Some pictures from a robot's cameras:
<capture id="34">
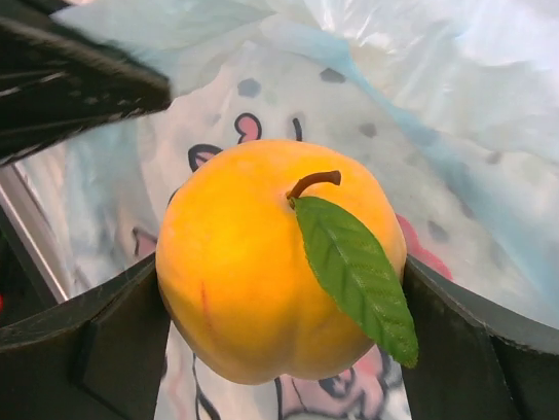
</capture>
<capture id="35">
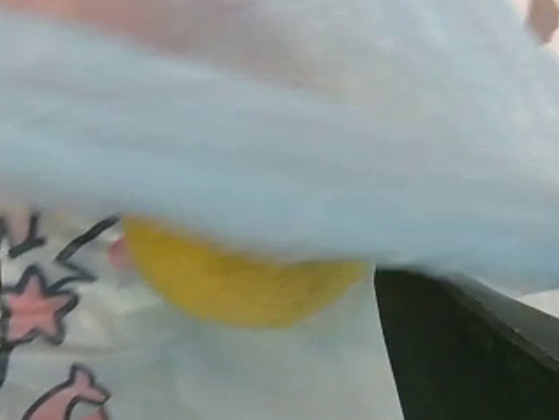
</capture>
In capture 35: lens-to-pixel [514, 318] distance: 10.4 cm
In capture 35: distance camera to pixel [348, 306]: 25.6 cm
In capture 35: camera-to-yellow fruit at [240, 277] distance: 16.8 cm
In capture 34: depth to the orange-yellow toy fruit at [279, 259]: 9.3 cm
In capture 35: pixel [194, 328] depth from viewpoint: 25.0 cm
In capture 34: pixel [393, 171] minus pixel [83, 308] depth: 13.0 cm
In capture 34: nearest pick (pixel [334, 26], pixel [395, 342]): pixel [395, 342]
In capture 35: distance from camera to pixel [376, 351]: 26.0 cm
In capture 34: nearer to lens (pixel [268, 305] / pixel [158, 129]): pixel [268, 305]
